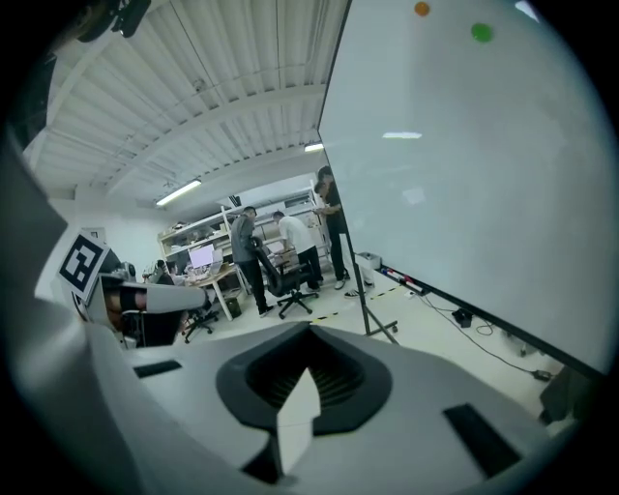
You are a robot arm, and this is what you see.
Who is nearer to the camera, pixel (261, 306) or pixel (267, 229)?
Pixel (261, 306)
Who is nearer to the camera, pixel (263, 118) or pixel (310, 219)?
Pixel (263, 118)
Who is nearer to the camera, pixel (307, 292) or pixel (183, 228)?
Pixel (307, 292)
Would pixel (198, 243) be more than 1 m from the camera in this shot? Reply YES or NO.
YES
